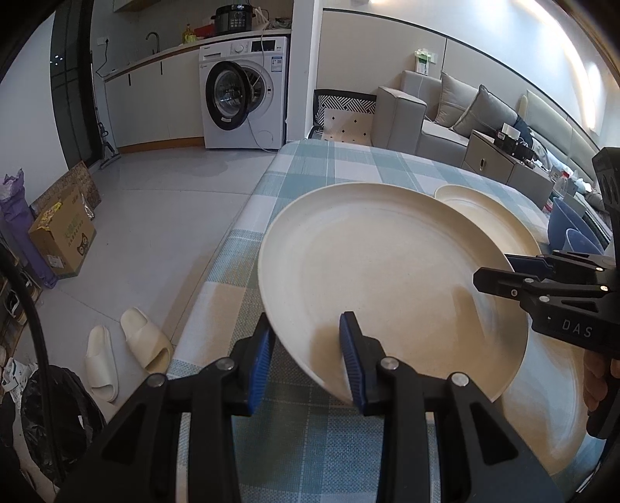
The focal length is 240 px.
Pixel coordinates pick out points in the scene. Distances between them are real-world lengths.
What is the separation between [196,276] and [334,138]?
1.61 metres

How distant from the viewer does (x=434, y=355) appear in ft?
0.40

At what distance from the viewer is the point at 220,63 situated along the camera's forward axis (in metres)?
1.01

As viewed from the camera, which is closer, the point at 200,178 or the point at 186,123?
the point at 200,178

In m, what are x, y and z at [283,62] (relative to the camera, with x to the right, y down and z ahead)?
(-0.152, -1.196, 1.098)

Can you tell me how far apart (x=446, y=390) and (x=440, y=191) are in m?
0.32

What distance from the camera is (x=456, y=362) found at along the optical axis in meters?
0.12

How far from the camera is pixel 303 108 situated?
1356 mm

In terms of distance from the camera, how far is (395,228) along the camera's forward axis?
194mm

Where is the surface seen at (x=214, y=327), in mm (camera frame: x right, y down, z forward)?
(-71, 54, 165)

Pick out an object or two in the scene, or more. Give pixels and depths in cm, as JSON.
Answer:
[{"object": "large cream plate", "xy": [388, 271], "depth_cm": 16.5}, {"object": "smaller cream plate", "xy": [477, 209], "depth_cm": 31.2}, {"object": "grey sofa", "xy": [443, 143], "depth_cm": 111.6}]

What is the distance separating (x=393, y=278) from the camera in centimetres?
16.1

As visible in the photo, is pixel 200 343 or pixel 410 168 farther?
pixel 410 168

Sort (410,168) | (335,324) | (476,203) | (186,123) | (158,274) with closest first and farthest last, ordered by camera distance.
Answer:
(335,324) → (476,203) → (410,168) → (158,274) → (186,123)

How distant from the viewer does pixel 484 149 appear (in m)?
0.80

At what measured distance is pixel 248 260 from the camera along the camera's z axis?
216mm

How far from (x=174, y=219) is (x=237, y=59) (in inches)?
42.91

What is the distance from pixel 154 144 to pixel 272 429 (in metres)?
2.34
